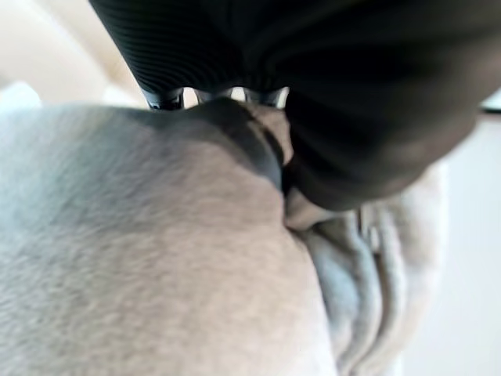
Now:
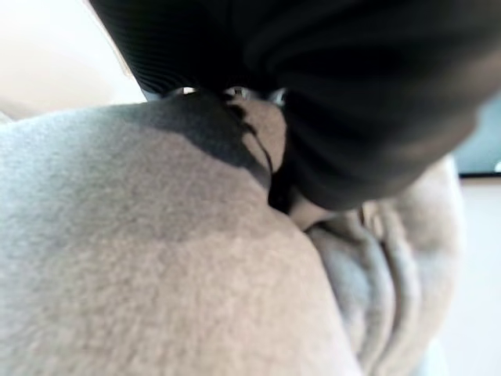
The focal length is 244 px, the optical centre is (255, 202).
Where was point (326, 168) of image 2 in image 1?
on the gripper
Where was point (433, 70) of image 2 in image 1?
on the gripper
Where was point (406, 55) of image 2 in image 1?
on the gripper
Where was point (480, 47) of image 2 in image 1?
on the gripper
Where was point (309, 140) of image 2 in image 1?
on the gripper
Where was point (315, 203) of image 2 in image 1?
on the gripper
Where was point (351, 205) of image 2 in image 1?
on the gripper
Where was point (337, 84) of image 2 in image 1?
on the gripper
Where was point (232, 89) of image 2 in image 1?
on the gripper
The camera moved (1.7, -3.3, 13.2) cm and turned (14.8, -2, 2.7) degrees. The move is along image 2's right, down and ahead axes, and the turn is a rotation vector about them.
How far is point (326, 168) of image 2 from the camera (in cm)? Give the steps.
Same point in image 1: it moves with the camera, so can't triangulate
Estimated depth ≈ 6.8 cm
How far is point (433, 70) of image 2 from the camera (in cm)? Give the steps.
Same point in image 1: it moves with the camera, so can't triangulate
Estimated depth ≈ 3.9 cm
